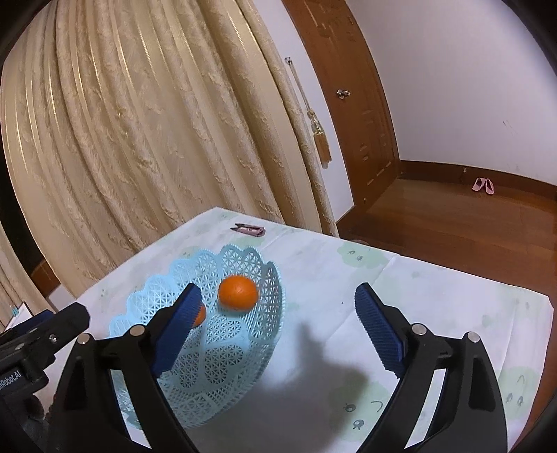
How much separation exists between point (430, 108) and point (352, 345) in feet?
7.145

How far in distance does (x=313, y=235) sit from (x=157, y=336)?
0.256 m

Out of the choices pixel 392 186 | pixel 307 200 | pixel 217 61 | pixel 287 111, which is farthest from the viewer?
pixel 392 186

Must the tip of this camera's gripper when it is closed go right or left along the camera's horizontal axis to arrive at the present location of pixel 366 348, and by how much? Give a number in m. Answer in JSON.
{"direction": "right", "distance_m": 0.068}

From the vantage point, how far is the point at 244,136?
0.758 meters

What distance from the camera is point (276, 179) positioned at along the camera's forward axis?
89.5 cm

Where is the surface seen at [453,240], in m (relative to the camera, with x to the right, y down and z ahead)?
(1.142, 0.078, 1.029)

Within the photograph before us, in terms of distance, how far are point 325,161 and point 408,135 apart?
1270 millimetres

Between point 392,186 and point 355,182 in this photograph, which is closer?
point 355,182

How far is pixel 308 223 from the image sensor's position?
3.257 feet

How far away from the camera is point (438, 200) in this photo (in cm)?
140.6

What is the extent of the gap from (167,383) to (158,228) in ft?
2.164

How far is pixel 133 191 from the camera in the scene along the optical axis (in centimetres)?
63.2

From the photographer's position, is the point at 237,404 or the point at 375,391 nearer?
the point at 375,391

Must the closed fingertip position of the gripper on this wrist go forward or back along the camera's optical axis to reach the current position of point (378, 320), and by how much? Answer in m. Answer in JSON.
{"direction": "back", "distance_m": 0.048}

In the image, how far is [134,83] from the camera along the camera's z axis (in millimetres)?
516

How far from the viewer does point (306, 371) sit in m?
0.138

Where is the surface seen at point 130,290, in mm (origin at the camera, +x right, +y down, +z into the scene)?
(-295, 125, 345)

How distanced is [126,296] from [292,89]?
93.0 cm

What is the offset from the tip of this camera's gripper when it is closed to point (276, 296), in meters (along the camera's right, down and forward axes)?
(-0.001, 0.019, 0.042)

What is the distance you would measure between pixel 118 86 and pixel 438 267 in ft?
2.785

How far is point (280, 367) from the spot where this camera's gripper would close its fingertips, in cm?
7.9

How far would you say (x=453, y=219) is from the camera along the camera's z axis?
1169 millimetres

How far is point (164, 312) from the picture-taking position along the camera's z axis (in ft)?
0.271

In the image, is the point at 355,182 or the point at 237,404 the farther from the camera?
the point at 355,182

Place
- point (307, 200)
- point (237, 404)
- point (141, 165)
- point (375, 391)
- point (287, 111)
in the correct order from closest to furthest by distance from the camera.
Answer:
point (375, 391)
point (237, 404)
point (141, 165)
point (287, 111)
point (307, 200)

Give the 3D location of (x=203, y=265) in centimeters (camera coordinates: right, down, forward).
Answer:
(-9.0, 4.6, 25.3)
